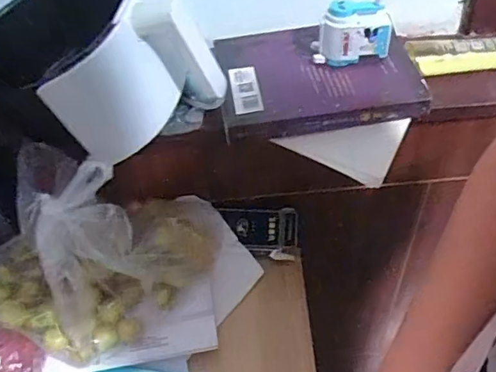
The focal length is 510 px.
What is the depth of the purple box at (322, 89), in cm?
63.1
